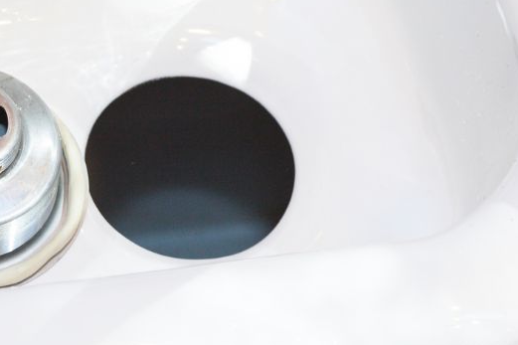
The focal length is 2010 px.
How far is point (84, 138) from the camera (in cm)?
93.1
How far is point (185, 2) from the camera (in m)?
0.963
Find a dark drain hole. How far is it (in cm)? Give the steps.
Location: (189, 166)
Opposite edges: (86, 145), (290, 190)
Span in pixels = sqrt((290 - 86)**2 + (190 - 145)**2) = 209 px
True span ~ 9.7 cm
Depth = focal length * true span / span in pixels = 2010 * 9.7 / 209 = 93.3 cm
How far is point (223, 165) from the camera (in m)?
0.934
